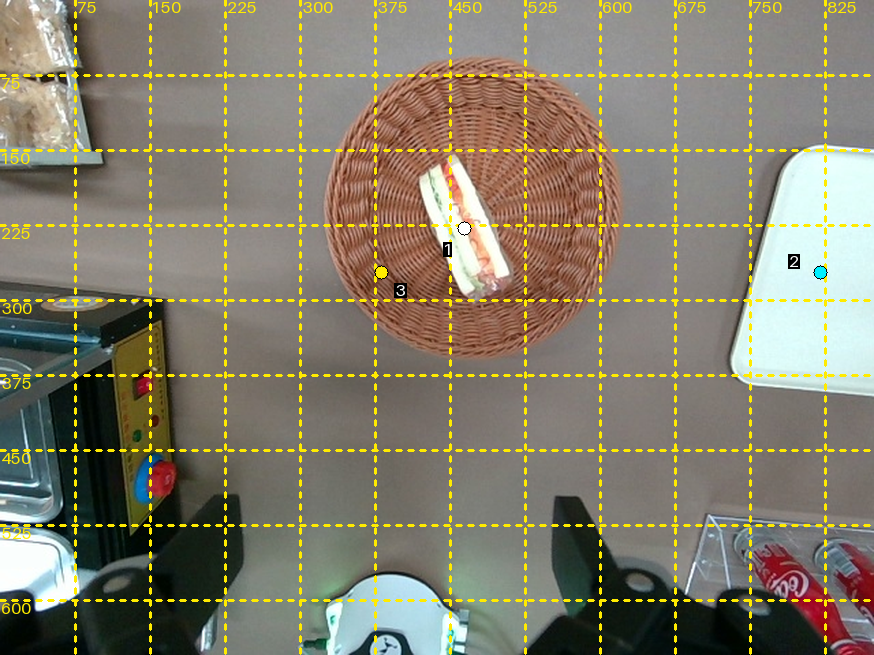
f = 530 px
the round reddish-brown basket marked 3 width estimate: 292 mm
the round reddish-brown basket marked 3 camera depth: 587 mm
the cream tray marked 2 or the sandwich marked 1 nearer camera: the sandwich
